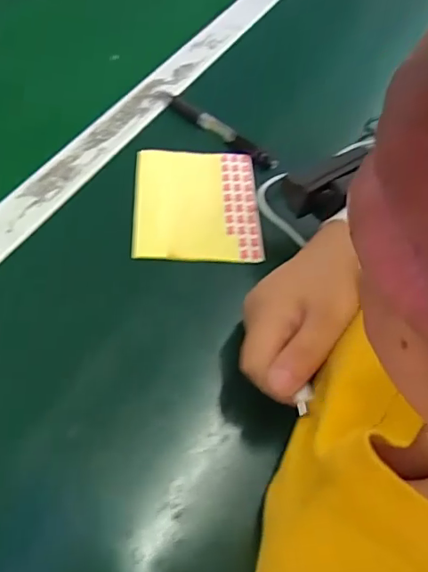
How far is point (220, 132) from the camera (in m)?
0.481
